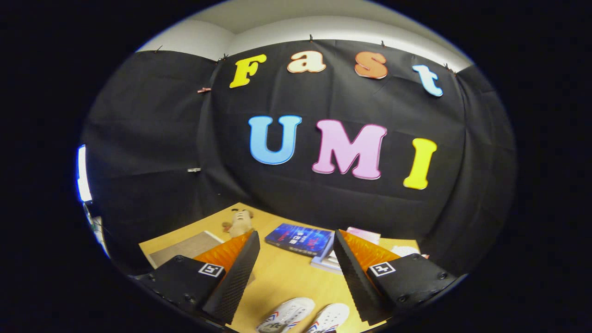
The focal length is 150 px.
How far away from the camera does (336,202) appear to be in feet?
2.63

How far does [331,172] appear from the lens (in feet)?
2.57

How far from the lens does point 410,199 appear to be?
2.172ft

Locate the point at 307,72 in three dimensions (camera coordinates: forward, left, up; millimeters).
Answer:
(728, -44, 695)

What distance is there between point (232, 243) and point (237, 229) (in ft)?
1.94

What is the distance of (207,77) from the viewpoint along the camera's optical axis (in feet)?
3.09

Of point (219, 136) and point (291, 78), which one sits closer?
point (291, 78)

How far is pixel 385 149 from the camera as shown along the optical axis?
2.208 ft

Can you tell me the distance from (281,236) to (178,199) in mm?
903

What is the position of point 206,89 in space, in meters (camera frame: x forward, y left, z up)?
(0.965, 0.836, 0.851)

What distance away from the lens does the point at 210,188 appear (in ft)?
3.62

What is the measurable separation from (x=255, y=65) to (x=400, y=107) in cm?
105.3

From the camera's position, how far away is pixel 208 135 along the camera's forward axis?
104.6cm

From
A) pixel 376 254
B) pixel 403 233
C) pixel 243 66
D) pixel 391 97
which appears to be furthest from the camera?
pixel 243 66

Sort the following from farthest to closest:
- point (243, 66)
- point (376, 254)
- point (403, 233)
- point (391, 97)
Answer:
point (243, 66)
point (403, 233)
point (391, 97)
point (376, 254)

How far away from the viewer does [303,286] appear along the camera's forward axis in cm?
36.1

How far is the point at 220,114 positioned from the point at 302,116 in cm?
69.9

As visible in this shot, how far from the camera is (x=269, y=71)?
0.81 m

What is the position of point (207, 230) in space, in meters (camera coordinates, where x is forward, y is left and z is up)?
(0.634, 0.488, -0.346)

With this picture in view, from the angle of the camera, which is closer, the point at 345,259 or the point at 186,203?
the point at 345,259

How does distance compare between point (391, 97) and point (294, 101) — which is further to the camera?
point (294, 101)

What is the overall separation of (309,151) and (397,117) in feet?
1.73

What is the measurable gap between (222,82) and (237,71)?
177 millimetres
